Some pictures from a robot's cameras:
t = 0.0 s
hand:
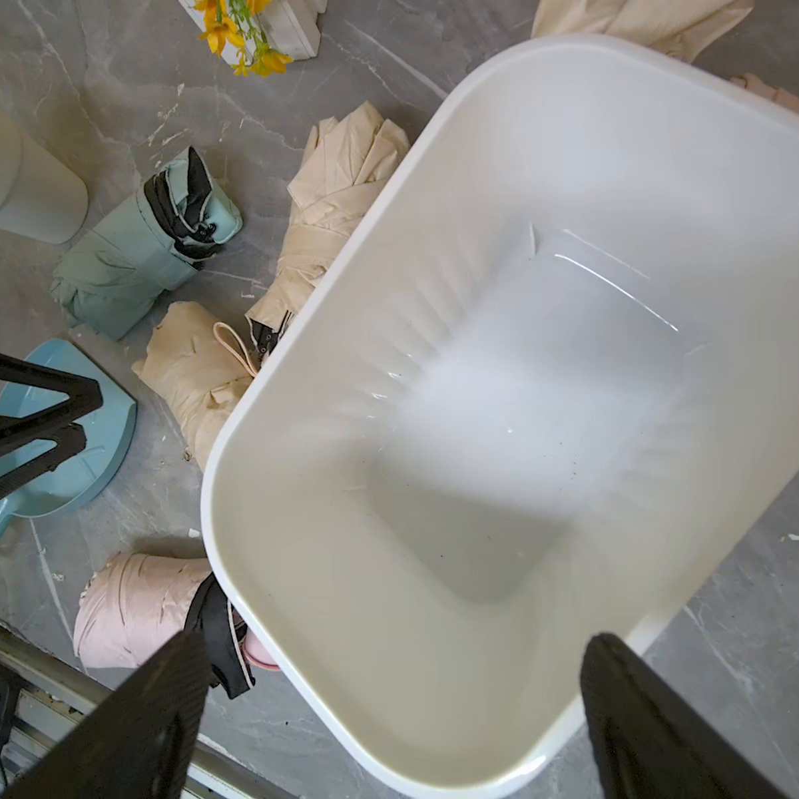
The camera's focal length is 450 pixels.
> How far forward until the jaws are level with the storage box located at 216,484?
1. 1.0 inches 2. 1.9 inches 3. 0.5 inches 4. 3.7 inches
4
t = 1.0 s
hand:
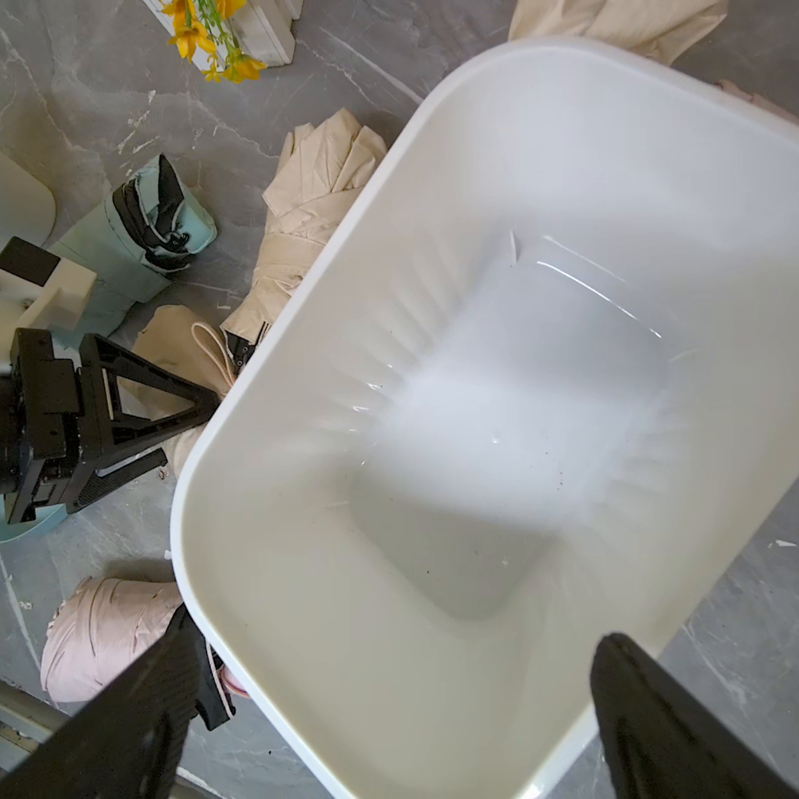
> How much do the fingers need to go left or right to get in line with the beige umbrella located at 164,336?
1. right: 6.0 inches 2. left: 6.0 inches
2
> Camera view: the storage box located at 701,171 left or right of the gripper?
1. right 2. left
1
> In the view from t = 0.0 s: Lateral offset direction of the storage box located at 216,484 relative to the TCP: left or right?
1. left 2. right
1
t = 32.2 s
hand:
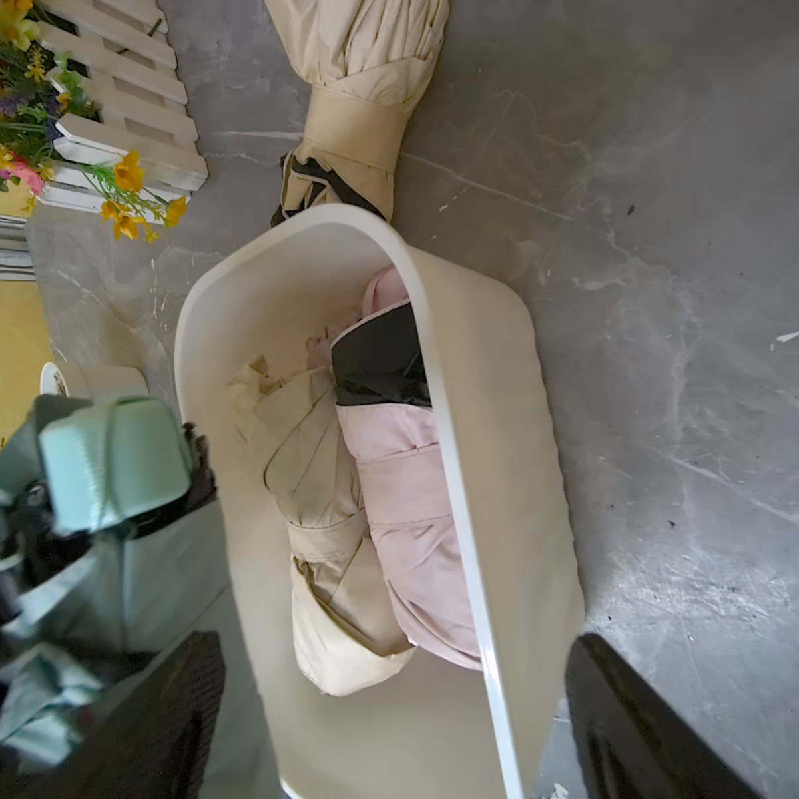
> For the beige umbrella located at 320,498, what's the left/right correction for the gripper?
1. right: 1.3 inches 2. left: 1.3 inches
2
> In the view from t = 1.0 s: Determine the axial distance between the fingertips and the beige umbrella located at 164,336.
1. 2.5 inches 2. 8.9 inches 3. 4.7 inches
2
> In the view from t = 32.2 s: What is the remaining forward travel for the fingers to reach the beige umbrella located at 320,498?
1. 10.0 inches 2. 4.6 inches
2
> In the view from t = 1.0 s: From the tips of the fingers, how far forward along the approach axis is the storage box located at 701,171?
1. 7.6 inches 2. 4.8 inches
2
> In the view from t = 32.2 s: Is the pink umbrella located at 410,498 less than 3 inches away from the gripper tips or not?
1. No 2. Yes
1
